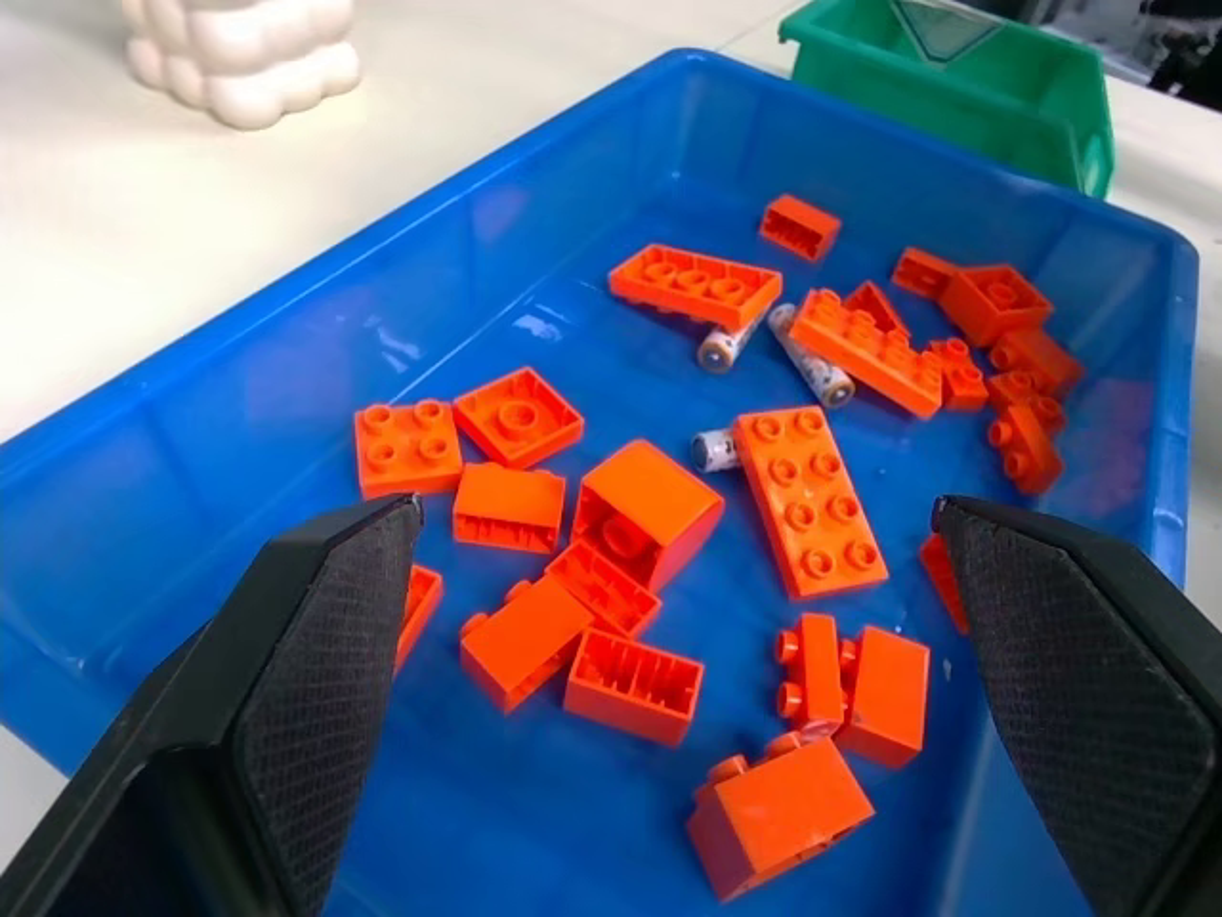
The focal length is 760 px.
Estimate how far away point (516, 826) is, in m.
0.171
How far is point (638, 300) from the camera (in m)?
0.294
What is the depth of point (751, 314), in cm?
27.9
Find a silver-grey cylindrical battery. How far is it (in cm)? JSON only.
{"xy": [825, 377], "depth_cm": 27.5}
